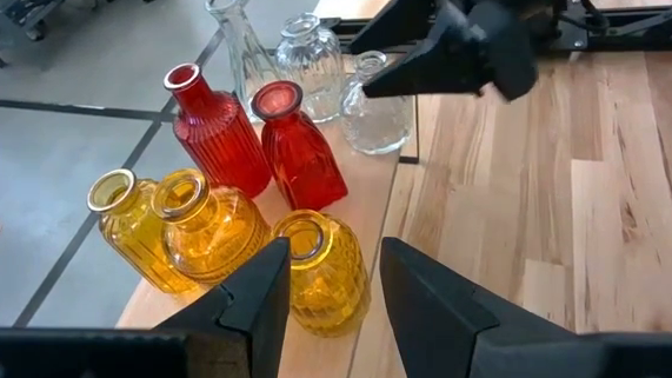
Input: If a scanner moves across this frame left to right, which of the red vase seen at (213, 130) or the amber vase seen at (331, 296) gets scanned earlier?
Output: The red vase
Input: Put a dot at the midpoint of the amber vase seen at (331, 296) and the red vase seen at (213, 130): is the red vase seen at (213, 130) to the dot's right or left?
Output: Left
